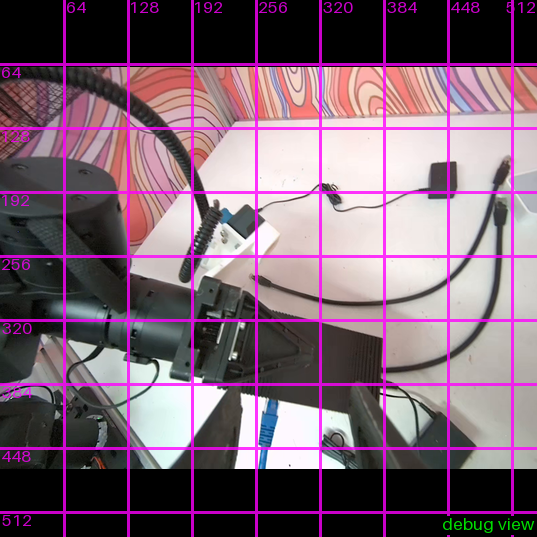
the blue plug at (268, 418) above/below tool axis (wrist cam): 100 millimetres down
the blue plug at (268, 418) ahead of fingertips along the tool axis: 52 millimetres
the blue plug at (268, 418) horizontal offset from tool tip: 18 millimetres to the left
